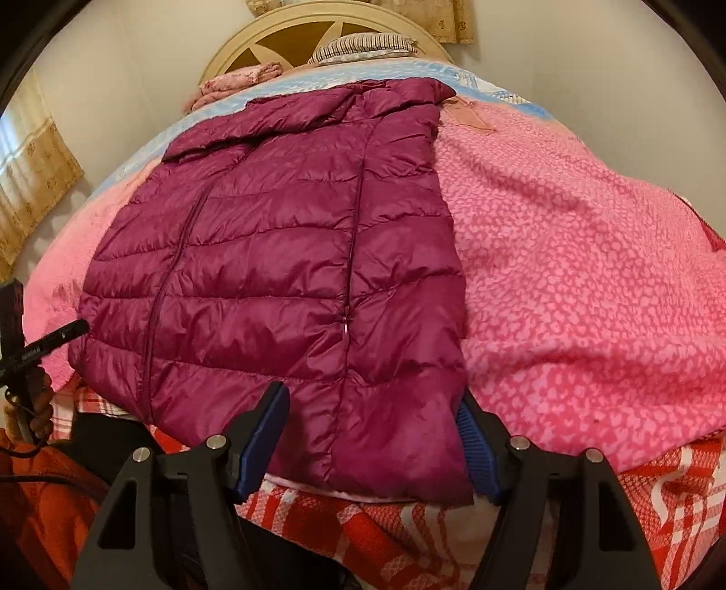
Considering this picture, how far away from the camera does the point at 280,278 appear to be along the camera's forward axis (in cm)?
15.4

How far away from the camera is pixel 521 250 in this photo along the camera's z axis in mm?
145

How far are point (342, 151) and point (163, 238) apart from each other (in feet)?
0.581

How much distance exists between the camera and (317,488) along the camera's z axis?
4.15 inches

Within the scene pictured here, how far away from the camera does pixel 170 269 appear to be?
7.01 inches

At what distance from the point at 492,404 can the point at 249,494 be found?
98mm

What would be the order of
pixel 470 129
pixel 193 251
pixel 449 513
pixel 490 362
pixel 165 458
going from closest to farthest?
pixel 165 458, pixel 449 513, pixel 490 362, pixel 193 251, pixel 470 129

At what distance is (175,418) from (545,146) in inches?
15.93

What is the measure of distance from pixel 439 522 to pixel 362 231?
6.02 inches

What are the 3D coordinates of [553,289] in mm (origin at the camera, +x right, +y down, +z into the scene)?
(94, -11, 117)

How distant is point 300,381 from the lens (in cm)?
13.0

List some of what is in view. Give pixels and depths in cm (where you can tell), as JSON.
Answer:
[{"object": "jacket", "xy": [281, 254], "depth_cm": 16.0}, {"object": "striped pillow", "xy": [363, 45]}, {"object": "cream headboard", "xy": [317, 32]}, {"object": "red-and-white checked sheet", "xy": [385, 535], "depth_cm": 8.9}]

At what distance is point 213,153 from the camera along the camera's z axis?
279mm

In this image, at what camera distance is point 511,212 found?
0.520ft

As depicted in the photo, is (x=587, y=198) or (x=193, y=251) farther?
(x=193, y=251)

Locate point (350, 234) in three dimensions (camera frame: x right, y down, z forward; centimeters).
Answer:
(-0.9, -4.6, 15.9)

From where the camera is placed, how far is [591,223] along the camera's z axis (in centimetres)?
12.5
